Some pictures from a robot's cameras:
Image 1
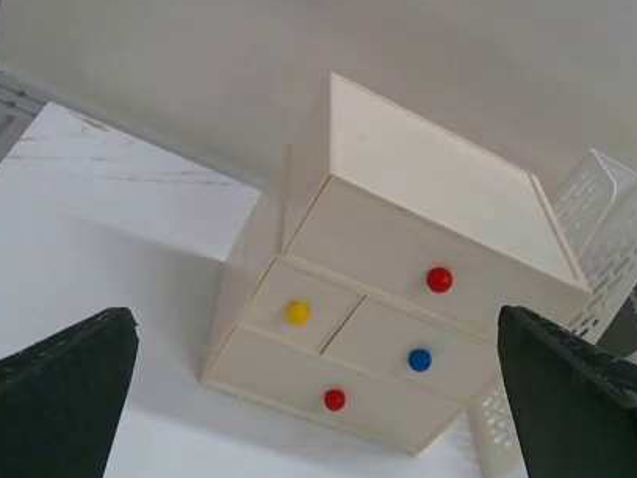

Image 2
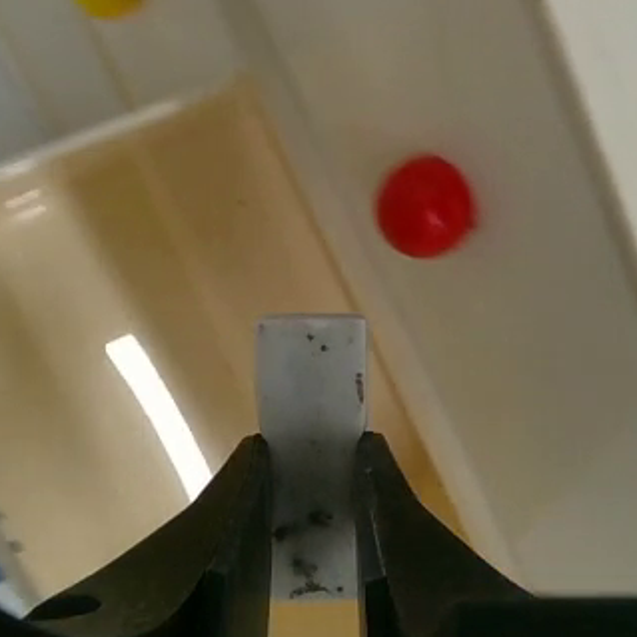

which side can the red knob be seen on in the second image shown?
right
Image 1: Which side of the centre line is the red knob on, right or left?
right
